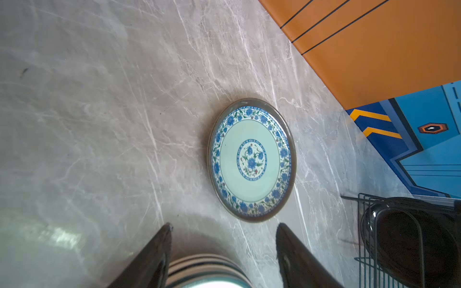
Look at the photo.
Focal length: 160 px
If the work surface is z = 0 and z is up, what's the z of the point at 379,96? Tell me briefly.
Its height is 0.057 m.
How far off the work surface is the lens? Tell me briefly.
The camera is at 0.180 m.
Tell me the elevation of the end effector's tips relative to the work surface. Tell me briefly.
The drop is 0.094 m.
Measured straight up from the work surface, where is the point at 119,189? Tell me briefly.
It's 0.000 m up.
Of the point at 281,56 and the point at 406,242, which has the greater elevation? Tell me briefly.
The point at 406,242 is higher.
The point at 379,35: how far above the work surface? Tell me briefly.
It's 0.099 m up.
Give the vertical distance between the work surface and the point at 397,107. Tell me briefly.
It's 0.074 m up.
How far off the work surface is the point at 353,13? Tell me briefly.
It's 0.085 m up.
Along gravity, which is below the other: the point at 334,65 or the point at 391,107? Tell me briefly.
The point at 334,65 is lower.
